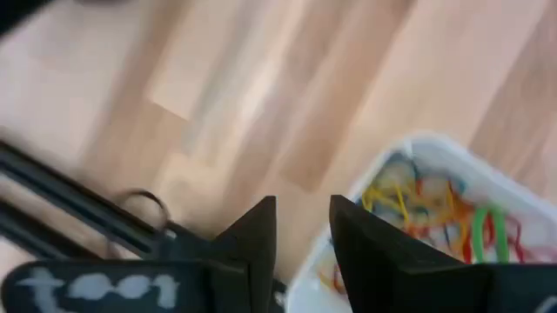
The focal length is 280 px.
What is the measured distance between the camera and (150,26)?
0.818 feet

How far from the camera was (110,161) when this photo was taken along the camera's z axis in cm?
26.1

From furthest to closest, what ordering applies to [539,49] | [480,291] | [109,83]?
[109,83]
[539,49]
[480,291]

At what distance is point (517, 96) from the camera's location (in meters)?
0.215

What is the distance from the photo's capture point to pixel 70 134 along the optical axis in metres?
0.265

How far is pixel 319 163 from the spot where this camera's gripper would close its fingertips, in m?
0.130

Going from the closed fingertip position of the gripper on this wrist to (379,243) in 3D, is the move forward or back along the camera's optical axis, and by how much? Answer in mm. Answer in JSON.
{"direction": "back", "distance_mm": 41}

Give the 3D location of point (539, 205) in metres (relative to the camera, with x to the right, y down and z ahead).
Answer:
(0.201, 0.036, 0.217)

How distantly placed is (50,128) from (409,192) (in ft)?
1.089

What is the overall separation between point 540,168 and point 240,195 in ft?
0.786

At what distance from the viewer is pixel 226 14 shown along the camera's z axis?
240 mm

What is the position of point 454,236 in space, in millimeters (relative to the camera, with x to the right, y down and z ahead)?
(139, 62, 223)

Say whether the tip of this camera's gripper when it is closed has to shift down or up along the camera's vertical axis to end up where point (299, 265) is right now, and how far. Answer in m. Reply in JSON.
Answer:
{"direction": "down", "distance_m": 0.073}

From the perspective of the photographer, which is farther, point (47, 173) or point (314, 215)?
point (47, 173)

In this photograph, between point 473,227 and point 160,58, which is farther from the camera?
point 160,58

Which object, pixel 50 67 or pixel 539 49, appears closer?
pixel 539 49

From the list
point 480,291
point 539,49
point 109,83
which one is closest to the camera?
point 480,291

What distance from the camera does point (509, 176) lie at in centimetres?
21.9

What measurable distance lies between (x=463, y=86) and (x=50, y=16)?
370 millimetres

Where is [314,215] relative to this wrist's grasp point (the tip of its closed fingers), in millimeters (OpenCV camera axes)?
(19, 28, 131)

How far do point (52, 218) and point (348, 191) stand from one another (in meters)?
0.273

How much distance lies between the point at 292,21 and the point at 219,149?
124 mm

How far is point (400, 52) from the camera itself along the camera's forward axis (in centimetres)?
22.4

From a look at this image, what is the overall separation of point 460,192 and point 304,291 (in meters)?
0.154

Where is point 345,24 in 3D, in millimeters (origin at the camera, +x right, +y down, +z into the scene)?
(53, -110, 228)

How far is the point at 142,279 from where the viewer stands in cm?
3.5

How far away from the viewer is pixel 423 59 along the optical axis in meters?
0.222
